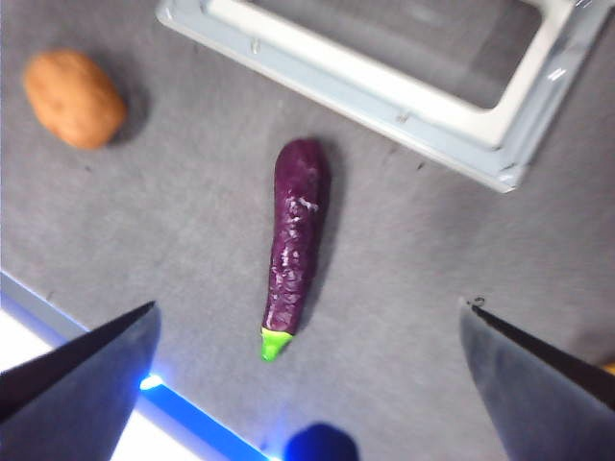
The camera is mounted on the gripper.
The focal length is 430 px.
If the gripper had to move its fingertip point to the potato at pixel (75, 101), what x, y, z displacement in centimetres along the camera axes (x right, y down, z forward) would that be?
(-18.2, -12.6, 20.5)

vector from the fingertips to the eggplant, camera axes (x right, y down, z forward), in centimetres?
(-1.1, -6.8, 19.0)

